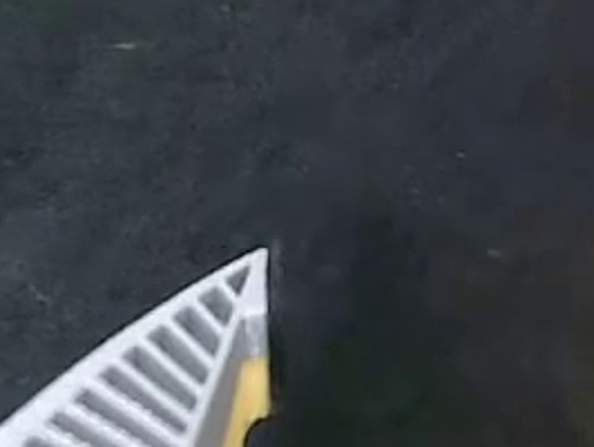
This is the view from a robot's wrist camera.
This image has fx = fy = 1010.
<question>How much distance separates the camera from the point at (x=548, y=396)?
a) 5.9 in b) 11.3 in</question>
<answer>a)</answer>
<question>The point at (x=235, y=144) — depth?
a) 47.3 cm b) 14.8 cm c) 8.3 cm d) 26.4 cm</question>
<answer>b)</answer>
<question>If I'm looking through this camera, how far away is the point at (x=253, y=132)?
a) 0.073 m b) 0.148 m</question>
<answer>b)</answer>
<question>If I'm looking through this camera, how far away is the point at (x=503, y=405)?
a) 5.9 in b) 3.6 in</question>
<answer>a)</answer>
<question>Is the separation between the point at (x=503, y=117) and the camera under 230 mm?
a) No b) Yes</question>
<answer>b)</answer>
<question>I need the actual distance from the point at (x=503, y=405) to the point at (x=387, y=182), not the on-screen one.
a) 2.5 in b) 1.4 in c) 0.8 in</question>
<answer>b)</answer>
